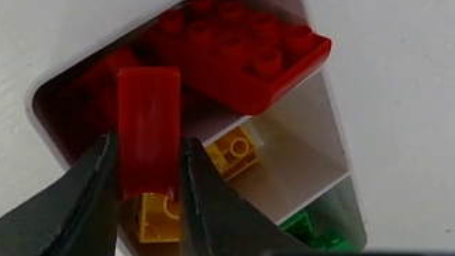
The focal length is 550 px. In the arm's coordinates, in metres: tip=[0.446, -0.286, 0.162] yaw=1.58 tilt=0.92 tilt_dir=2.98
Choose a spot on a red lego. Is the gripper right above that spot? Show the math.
Red lego: at (237, 55)
Going straight down, the gripper lands at: (149, 146)
Gap right in the image ~ 0.034 m
Gap up in the image ~ 0.028 m
Image right, in the arm's axes = (cos(yaw), sin(yaw)) = (cos(1.58), sin(1.58)) = (-0.009, 1.000)
Image up, in the arm's axes = (-sin(yaw), cos(yaw)) = (-1.000, -0.009)
Move = gap right * image right + gap up * image up = 0.034 * (-0.009, 1.000) + 0.028 * (-1.000, -0.009) = (-0.028, 0.034) m
New position = tip + move = (0.446, -0.286) + (-0.028, 0.034) = (0.418, -0.252) m
Length of the move = sqrt((-0.028)**2 + 0.034**2) = 0.044 m
Lined up (within 0.02 m)? 0.044 >= 0.02, so no
